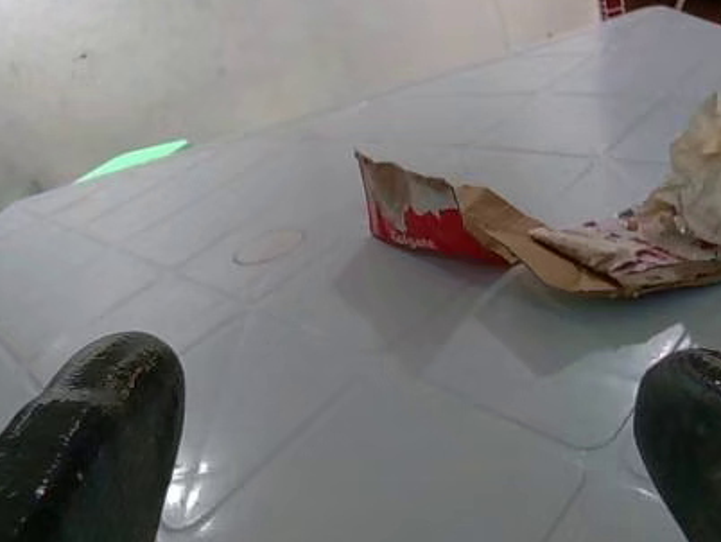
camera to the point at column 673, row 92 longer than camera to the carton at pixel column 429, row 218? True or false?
True

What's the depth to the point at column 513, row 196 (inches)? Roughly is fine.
17 in

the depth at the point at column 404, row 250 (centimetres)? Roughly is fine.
41 cm

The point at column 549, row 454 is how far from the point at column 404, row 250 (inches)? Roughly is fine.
8 in

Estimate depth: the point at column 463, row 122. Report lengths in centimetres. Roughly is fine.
61 cm

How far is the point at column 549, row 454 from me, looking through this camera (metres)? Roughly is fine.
0.23 m

